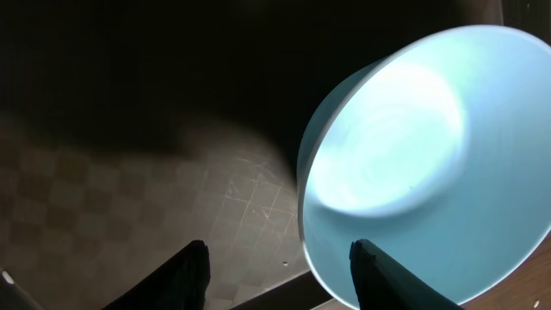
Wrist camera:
Q1. How far is pixel column 161, row 48 from where the picture was taken, in cm?
A1. 11.4cm.

Q2. how far away is pixel column 293, row 202 from the camera in this shot
(in cm)
A2. 14.8cm.

Q3. distance from pixel column 161, row 48 to pixel column 164, row 195, in cm?
A3. 6.6cm.

Q4. Find which of pixel column 296, row 136 and pixel column 157, row 51 lies farther from the camera.
A4. Pixel column 296, row 136.

Q5. Give me the range from the camera to pixel column 246, row 29. (in cm)
A5. 11.7cm.

Q6. Please estimate how far pixel column 296, row 136 lies from pixel column 246, row 29. (in cm)
A6. 5.3cm.

Q7. Compute the depth of pixel column 29, row 110 in camera coordinates. (in cm)
A7. 11.1cm.

